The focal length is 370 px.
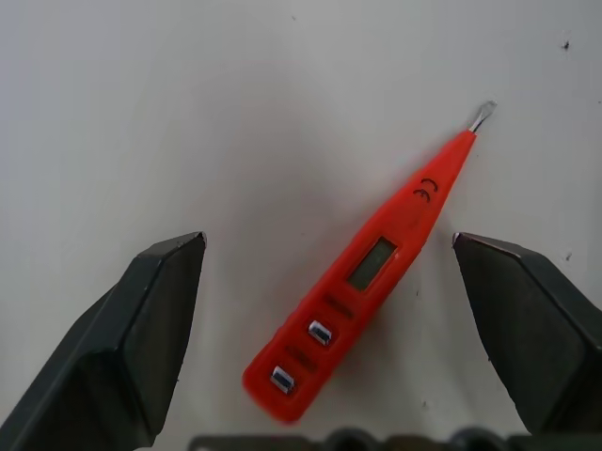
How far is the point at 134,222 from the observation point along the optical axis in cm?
10.9

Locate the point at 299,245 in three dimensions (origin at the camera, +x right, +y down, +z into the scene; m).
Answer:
(0.000, 0.005, 0.111)

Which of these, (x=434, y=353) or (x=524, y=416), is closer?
(x=524, y=416)

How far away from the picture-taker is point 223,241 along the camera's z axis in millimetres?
111

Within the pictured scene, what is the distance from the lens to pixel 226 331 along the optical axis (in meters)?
0.106

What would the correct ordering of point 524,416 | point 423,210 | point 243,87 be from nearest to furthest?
point 524,416
point 423,210
point 243,87

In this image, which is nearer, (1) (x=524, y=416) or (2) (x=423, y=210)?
(1) (x=524, y=416)

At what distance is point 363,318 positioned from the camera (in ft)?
0.305

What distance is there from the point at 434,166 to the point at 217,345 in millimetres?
81

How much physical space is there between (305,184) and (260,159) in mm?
16

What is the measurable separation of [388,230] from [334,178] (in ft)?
0.081

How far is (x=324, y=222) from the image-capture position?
0.370ft

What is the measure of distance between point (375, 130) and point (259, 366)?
0.079 m

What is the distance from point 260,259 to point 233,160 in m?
0.032

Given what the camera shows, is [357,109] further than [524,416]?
Yes

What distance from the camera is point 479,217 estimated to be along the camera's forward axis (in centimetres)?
11.0

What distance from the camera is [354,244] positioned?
99 mm

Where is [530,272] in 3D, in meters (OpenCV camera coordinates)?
(0.044, 0.009, 0.071)

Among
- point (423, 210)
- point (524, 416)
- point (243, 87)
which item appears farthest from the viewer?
point (243, 87)

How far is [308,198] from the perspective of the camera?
4.49 inches

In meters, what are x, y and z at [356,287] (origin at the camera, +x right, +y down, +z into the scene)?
(0.014, 0.015, 0.095)

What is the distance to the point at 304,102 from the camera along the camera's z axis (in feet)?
0.406
